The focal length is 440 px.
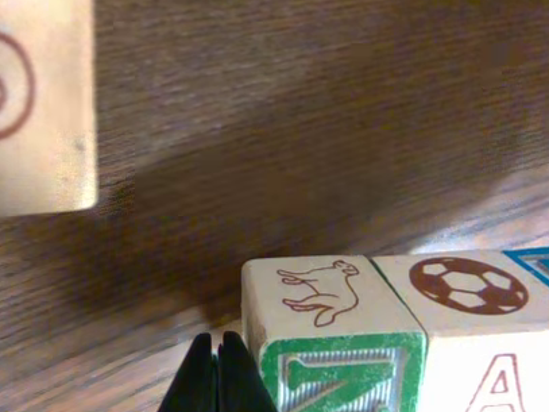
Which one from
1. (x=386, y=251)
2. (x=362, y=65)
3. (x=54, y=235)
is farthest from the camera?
(x=386, y=251)

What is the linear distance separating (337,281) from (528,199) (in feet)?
0.312

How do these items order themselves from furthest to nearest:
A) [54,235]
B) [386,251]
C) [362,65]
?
[386,251], [362,65], [54,235]

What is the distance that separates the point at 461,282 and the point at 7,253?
93 millimetres

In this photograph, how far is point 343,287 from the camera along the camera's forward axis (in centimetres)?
9.4

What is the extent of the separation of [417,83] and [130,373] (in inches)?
3.90

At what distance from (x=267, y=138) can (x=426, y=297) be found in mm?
47

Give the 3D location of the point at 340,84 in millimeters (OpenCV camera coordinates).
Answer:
(15, -28, 103)

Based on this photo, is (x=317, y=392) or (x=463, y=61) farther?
(x=463, y=61)

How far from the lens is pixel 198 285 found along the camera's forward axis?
3.89 inches

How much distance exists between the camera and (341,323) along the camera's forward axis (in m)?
0.083

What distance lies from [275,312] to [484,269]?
0.052m

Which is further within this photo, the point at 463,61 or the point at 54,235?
the point at 463,61

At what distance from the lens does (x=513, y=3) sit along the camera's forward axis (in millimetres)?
125

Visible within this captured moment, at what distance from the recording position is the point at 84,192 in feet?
0.165

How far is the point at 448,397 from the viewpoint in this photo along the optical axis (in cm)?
8.7

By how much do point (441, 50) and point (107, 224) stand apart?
9.3 cm

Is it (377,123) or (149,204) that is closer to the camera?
(149,204)

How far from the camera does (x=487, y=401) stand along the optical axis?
8.9 cm

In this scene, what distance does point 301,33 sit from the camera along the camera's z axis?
9.4cm

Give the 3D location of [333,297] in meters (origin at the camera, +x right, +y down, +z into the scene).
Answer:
(0.012, 0.018, 0.090)

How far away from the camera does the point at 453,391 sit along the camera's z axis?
0.087 meters

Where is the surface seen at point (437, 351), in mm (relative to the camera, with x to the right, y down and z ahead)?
(29, 26, 83)
